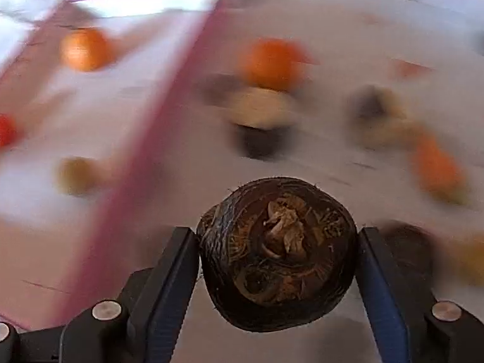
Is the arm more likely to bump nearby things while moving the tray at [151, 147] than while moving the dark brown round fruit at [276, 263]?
Yes.
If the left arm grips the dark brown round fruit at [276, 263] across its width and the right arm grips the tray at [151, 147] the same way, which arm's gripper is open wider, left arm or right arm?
Right arm.
